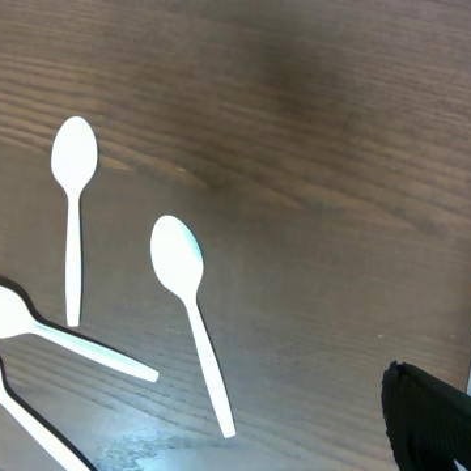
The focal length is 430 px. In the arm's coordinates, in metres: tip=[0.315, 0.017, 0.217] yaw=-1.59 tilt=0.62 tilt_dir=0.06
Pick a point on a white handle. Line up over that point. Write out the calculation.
White handle: at (208, 361)
Where the gripper would land: (193, 331)
Error right in the image ≈ 0.011 m
Error up in the image ≈ -0.022 m
Image right, in the arm's axes = (cos(yaw), sin(yaw)) = (cos(-1.59), sin(-1.59)) = (-0.019, -1.000)
Image up, in the arm's axes = (-sin(yaw), cos(yaw)) = (1.000, -0.019)
Move = error right * image right + error up * image up = 0.011 * (-0.019, -1.000) + (-0.022) * (1.000, -0.019) = (-0.022, -0.011) m
New position = tip + move = (0.315, 0.017) + (-0.022, -0.011) = (0.293, 0.006) m
Distance to move = sqrt((-0.022)^2 + (-0.011)^2) = 0.025 m
Lined up before moving (within 0.02 m)? 0.025 >= 0.02, so no
